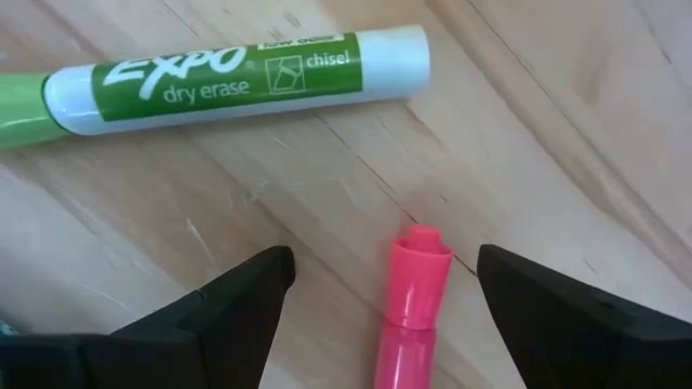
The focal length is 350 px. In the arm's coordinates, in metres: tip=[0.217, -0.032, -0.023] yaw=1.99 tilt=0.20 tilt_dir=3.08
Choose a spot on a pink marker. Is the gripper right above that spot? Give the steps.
Pink marker: pixel (422, 257)
Where the gripper would land: (380, 255)
Gap right in the image ~ 0.006 m
Gap up in the image ~ 0.006 m
Image right, in the arm's axes = (cos(yaw), sin(yaw)) = (cos(1.99), sin(1.99)) = (-0.407, 0.913)
Image up, in the arm's axes = (-sin(yaw), cos(yaw)) = (-0.913, -0.407)
Move = gap right * image right + gap up * image up = 0.006 * (-0.407, 0.913) + 0.006 * (-0.913, -0.407) = (-0.008, 0.003) m
Target = tip + move = (0.217, -0.032) + (-0.008, 0.003) = (0.209, -0.029) m
Length of the move = sqrt((-0.008)**2 + 0.003**2) = 0.009 m
Lined up (within 0.02 m)? 0.009 < 0.02, so yes
